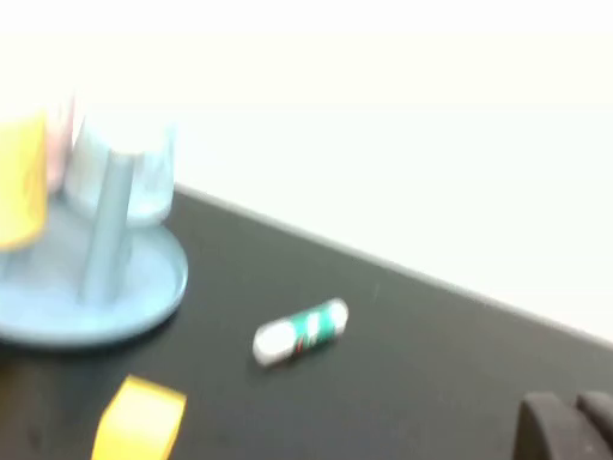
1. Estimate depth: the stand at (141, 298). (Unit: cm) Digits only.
46.7
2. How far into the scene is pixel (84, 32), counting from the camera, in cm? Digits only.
61.9
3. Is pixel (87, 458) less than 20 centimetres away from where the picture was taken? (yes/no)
No.
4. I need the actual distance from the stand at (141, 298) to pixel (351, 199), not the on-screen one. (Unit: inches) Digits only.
8.9
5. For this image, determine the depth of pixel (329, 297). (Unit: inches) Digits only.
21.5
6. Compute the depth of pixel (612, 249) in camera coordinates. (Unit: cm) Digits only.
60.0
